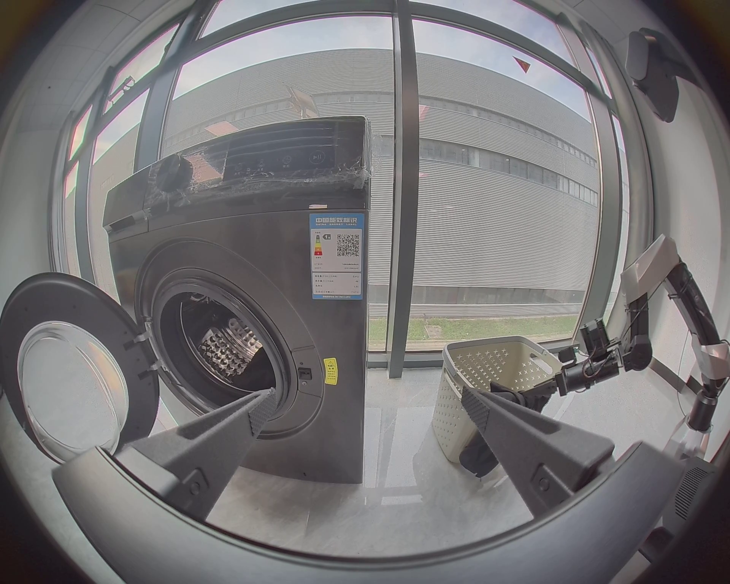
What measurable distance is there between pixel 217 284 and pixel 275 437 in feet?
1.19

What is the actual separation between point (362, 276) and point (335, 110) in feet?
3.06

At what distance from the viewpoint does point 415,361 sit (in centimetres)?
99.9

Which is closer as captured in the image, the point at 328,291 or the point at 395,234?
the point at 328,291

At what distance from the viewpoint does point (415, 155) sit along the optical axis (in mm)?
655

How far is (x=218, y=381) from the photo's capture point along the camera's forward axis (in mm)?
412

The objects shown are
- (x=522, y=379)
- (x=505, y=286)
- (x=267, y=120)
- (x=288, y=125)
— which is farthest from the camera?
(x=505, y=286)

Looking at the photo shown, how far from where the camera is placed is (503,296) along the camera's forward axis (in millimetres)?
973

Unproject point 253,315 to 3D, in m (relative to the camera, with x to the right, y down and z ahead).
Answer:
(-0.171, 0.036, 0.279)

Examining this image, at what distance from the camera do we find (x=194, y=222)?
0.733 ft

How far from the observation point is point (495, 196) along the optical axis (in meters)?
0.81

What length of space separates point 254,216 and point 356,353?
0.24 metres

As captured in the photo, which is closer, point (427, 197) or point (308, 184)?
point (308, 184)

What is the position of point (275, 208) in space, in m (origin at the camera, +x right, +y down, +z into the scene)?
(-0.110, -0.103, 0.222)

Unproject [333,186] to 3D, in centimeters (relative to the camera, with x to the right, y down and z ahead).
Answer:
(-3.6, -12.3, 21.3)

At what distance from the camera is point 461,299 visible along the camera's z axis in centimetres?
98.0

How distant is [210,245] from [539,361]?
95.2cm

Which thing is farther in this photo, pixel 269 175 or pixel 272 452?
pixel 272 452

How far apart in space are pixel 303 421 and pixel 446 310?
87.5 cm

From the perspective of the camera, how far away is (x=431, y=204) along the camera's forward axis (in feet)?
2.75

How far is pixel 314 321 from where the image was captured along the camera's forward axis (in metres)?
0.27

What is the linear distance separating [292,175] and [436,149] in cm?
85.7

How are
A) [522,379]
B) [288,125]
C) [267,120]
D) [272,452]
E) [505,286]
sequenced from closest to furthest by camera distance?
[288,125] < [272,452] < [522,379] < [267,120] < [505,286]
